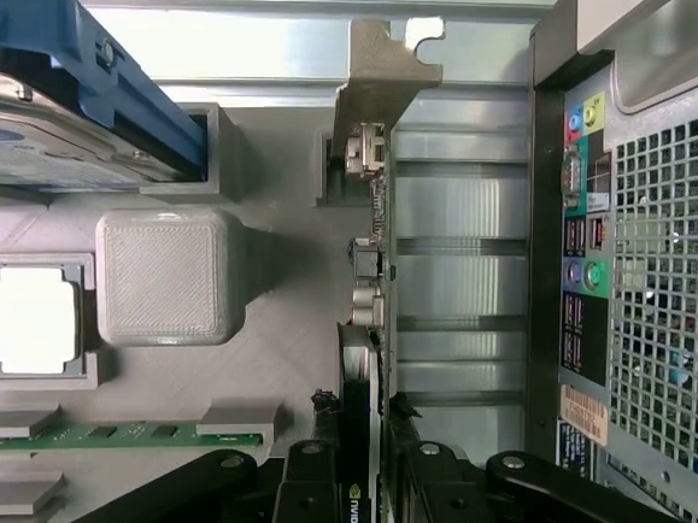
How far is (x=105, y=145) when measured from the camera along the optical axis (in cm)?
13.3

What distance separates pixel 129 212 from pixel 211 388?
16.1 cm

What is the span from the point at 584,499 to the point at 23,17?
5.22 inches

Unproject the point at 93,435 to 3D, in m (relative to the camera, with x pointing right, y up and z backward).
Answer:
(-0.121, -0.082, -0.219)

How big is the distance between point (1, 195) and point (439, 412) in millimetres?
230

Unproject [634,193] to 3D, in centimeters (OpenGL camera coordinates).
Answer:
(10.7, 2.6, -17.9)

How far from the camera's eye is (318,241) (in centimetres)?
23.9

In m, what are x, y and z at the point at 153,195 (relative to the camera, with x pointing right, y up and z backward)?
(-0.084, 0.028, -0.201)

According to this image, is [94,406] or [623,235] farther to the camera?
[94,406]

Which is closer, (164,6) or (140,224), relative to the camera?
(140,224)

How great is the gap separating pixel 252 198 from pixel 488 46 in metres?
0.143

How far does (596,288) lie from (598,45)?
97 mm

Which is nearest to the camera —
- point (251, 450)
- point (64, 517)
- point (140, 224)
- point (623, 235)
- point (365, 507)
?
point (140, 224)

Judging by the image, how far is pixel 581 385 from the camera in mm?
213

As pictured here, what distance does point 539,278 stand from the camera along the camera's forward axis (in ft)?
0.760

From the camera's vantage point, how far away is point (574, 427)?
219 mm

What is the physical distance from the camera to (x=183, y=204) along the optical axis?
0.230 meters

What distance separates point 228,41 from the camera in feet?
0.783

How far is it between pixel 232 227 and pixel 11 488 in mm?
220

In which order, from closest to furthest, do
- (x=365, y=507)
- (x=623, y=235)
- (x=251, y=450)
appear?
(x=365, y=507), (x=623, y=235), (x=251, y=450)

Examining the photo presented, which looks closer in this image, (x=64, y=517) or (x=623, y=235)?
(x=623, y=235)

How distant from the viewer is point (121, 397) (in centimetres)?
23.5

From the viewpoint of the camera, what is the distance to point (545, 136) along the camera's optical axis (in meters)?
0.229
